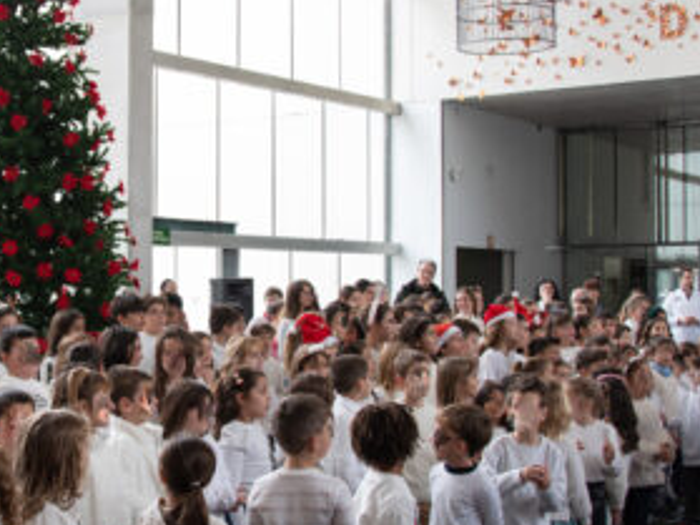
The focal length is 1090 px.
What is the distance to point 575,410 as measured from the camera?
5.78m

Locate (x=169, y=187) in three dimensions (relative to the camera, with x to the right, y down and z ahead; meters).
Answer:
(-2.32, -0.97, 13.94)

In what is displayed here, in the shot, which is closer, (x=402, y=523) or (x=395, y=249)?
(x=402, y=523)

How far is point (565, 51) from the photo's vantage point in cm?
1638

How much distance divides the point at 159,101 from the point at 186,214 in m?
1.51

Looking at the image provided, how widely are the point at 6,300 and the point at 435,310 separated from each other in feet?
13.7

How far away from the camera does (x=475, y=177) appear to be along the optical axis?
18.3 metres

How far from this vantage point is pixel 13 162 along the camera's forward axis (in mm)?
7625

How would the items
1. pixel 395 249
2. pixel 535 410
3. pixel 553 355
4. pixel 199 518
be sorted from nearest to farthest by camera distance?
pixel 199 518
pixel 535 410
pixel 553 355
pixel 395 249

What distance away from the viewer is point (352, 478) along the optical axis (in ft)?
17.0

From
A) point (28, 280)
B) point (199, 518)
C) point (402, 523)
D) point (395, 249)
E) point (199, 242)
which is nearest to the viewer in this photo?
point (199, 518)

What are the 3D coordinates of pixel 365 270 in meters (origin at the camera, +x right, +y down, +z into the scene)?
(0.21, 0.12, 17.68)

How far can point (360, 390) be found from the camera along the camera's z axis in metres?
5.17

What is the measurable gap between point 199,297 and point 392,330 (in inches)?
284

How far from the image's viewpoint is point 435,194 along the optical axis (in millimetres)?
17659

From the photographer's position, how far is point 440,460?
15.1ft

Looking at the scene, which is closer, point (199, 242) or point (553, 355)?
point (553, 355)

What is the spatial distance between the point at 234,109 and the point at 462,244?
4.92m

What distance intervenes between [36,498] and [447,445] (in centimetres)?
182

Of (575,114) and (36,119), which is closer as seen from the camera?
(36,119)

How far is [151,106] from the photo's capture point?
12121 mm

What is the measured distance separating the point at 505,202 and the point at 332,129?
3.66m

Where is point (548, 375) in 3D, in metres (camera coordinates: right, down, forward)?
(1.00, 0.58, 5.82)
